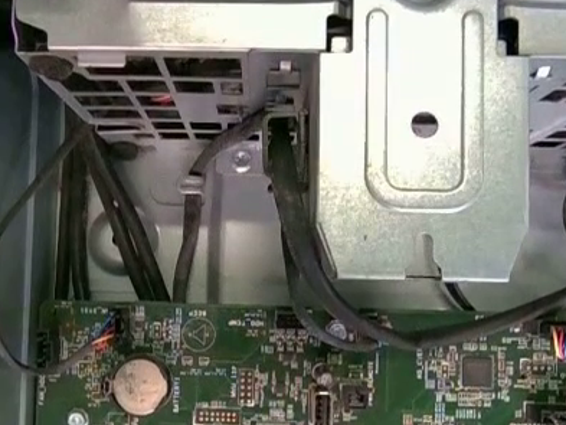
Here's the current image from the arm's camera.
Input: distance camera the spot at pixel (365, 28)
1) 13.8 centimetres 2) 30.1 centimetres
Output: 1) 13.8 centimetres
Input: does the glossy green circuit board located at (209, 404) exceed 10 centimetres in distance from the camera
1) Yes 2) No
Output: 1) Yes
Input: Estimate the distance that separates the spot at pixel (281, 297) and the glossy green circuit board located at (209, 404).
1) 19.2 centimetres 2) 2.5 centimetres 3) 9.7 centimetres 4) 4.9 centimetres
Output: 4) 4.9 centimetres
